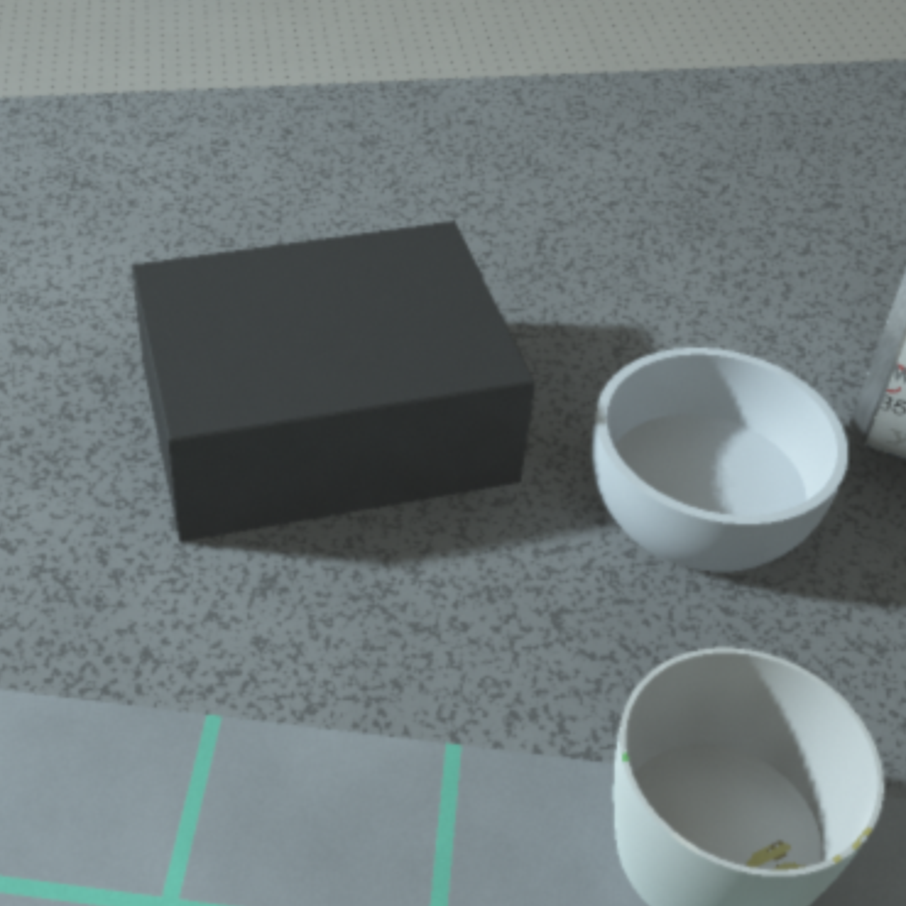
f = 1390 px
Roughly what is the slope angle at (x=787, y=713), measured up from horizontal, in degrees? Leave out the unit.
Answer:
84
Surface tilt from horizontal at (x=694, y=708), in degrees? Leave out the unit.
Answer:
82
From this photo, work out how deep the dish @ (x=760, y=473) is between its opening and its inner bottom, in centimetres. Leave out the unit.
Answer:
1.8
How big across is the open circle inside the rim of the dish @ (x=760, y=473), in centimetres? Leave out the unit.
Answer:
5.2
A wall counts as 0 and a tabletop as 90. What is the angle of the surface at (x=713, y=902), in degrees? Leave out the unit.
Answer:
7
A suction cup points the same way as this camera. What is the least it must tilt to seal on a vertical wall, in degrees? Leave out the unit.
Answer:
46
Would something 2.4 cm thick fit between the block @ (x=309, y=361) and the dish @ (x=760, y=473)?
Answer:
No.
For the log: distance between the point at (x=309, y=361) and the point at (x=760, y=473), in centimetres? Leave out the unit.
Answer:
11.1
